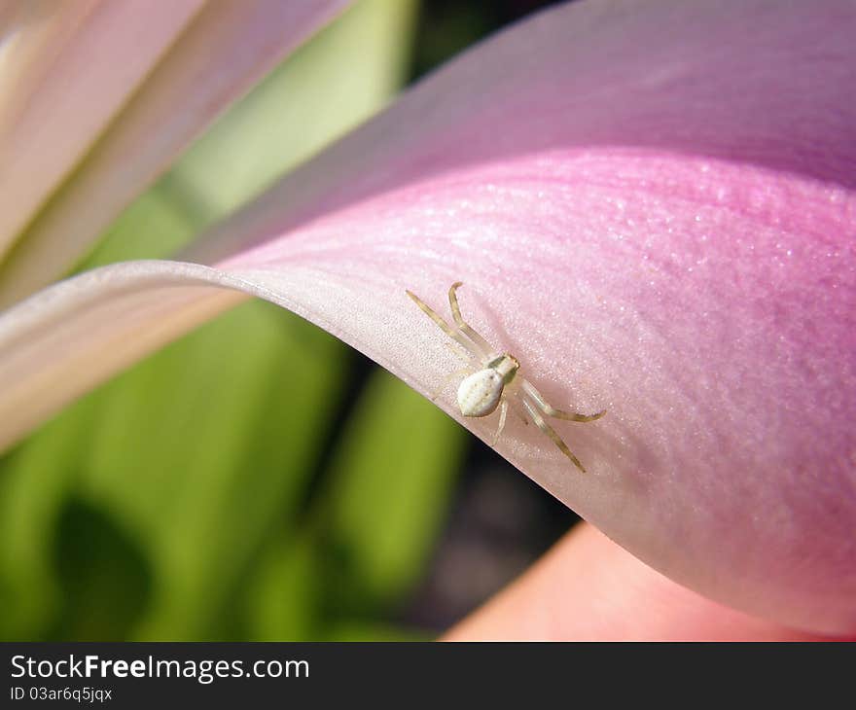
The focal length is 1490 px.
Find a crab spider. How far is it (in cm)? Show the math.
Position in the image: (496, 380)
Edge pixels: (407, 291), (584, 468)
Apparent span = sqrt((584 - 407)^2 + (468 - 291)^2) = 250 px
Actual span ≈ 1.3 cm
Distance = focal length * actual span / apparent span = 1490 * 1.3 / 250 = 7.7 cm
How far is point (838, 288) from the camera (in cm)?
7.3
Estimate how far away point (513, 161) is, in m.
0.08
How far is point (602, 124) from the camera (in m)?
0.08
